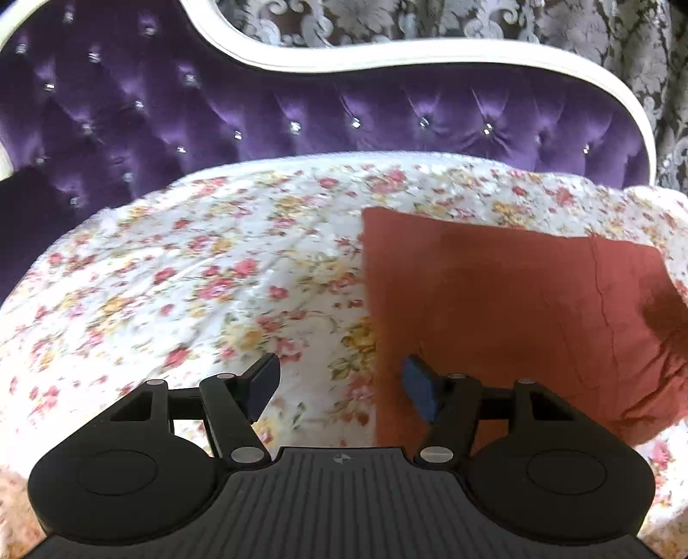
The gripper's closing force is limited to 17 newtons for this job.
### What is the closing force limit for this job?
The closing force limit is 17 newtons.

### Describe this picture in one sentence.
A black two-fingered gripper is in front of a bed with a floral sheet, a rust-red piece of cloth lying on it, and a purple tufted headboard behind.

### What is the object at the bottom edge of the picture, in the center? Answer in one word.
Gripper

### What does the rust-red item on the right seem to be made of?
It seems to be made of soft fabric.

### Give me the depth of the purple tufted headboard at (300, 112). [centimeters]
44.9

